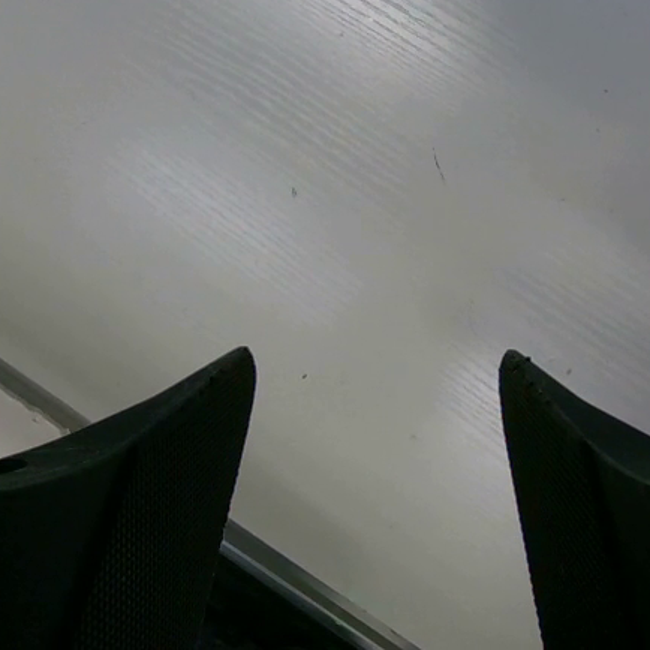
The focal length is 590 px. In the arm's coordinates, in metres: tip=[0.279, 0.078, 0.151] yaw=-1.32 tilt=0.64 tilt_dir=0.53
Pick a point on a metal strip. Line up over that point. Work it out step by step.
Metal strip: pixel (243, 548)
Where the gripper would land: (447, 254)
Error right in the picture ~ -0.120 m
Error up in the picture ~ -0.187 m
Picture right, in the arm's axes = (cos(yaw), sin(yaw)) = (cos(-1.32), sin(-1.32)) = (0.248, -0.969)
Picture up, in the arm's axes = (-sin(yaw), cos(yaw)) = (0.969, 0.248)
Move = error right * picture right + error up * picture up = -0.120 * (0.248, -0.969) + (-0.187) * (0.969, 0.248) = (-0.211, 0.070) m
Target = tip + move = (0.279, 0.078) + (-0.211, 0.070) = (0.068, 0.148) m
Distance to move = sqrt((-0.211)**2 + 0.070**2) = 0.222 m
Lined up before the move (within 0.02 m)? 0.222 >= 0.02, so no
